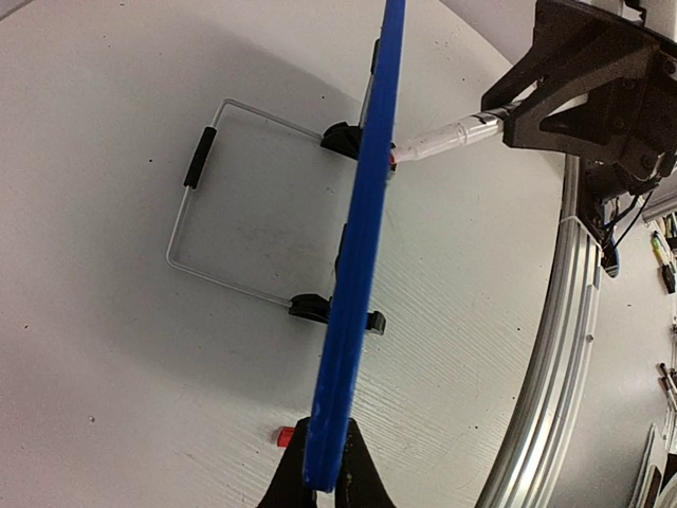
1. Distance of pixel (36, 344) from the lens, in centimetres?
It's roughly 18.6 centimetres from the lens.
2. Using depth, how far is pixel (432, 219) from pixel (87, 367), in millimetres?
Roughly 326 millimetres.
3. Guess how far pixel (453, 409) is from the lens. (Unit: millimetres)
It's about 295 millimetres away.
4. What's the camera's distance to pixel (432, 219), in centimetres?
Looks like 34.9 centimetres.
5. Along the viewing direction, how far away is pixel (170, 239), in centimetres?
Around 24.7 centimetres.
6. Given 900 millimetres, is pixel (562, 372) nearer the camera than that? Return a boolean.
True
